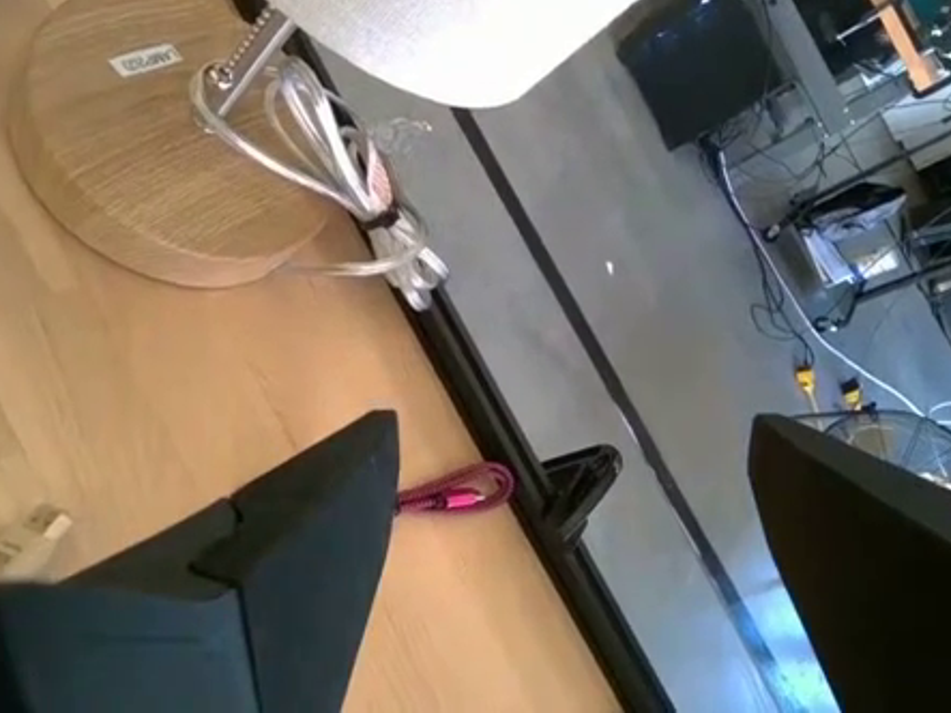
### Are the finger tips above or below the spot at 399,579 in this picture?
Above

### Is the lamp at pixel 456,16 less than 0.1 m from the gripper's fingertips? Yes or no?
No

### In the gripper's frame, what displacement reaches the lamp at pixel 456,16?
Left by 0.026 m, then up by 0.067 m, then forward by 0.102 m

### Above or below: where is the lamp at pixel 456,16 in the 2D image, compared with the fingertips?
Above

